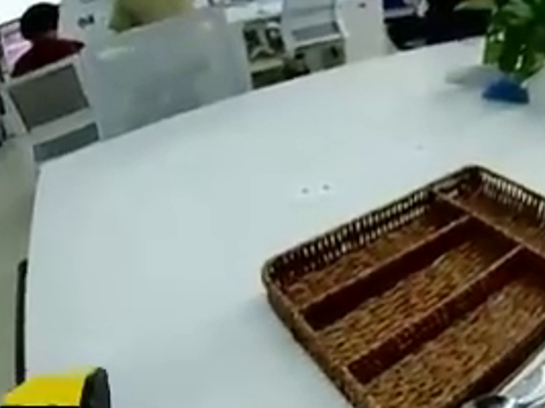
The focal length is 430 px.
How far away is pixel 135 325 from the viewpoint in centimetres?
49.1

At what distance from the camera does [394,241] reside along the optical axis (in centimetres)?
53.4

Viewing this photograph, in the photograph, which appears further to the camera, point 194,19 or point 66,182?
point 194,19

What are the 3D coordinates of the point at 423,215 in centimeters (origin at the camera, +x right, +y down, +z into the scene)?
(20.4, 1.6, 56.0)

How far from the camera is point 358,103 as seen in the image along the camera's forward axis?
99.4 centimetres

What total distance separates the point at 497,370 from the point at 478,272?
16.0 centimetres

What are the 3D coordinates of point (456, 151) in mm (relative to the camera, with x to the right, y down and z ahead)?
(327, -93, 716)

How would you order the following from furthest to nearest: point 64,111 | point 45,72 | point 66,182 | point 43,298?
point 64,111, point 45,72, point 66,182, point 43,298

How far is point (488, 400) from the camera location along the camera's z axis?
0.308 metres

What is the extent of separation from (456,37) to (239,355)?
1560 mm

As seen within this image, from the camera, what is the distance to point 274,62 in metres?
3.081

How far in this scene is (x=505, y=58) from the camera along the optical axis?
0.766m

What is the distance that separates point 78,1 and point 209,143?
4374mm

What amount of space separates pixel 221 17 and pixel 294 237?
87.8 centimetres

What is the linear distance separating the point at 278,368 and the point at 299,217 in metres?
0.266

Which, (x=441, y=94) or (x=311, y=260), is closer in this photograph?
(x=311, y=260)

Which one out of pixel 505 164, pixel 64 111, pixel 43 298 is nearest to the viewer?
pixel 43 298

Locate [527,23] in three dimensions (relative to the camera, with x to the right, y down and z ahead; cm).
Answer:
(50.0, -36.4, 69.5)

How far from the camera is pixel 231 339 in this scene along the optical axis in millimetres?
456

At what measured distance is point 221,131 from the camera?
3.192 ft

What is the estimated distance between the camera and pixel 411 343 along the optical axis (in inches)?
15.23

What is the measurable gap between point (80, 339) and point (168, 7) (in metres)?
2.085

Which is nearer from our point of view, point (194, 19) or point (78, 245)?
point (78, 245)
